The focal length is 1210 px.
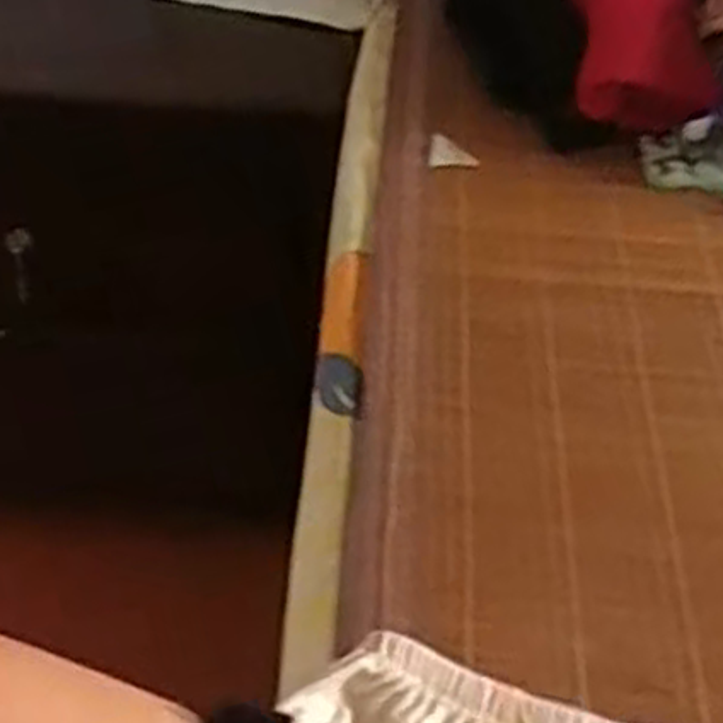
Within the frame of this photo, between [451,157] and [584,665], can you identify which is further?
[451,157]

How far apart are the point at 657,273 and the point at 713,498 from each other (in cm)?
19.2

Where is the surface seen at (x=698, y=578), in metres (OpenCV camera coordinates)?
(0.157, 0.102, 0.564)

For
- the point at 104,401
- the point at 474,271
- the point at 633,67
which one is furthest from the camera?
the point at 104,401

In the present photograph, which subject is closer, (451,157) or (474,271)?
(474,271)

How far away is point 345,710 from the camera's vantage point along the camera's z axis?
0.485m

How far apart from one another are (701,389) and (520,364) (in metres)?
0.101

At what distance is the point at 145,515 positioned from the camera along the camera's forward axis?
1.198 metres

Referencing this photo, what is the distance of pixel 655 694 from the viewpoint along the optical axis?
20.46 inches

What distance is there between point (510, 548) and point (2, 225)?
55.5 centimetres

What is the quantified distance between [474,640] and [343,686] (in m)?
0.077

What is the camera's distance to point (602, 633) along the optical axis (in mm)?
540

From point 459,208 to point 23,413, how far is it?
512 millimetres

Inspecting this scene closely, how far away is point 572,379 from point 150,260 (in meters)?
0.435

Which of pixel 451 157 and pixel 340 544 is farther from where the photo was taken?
pixel 451 157

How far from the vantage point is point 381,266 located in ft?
2.437

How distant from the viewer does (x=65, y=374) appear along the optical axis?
1.082 metres

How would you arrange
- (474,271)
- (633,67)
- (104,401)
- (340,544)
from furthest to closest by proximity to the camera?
(104,401) → (633,67) → (474,271) → (340,544)

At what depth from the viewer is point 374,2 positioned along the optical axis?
1.043 meters

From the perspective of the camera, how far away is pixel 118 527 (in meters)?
1.208

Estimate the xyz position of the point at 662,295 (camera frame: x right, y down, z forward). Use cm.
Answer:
(18.3, -4.0, 73.7)

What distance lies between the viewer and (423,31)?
3.246 ft

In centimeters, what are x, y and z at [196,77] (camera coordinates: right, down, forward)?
(-15.8, -27.2, 116.6)
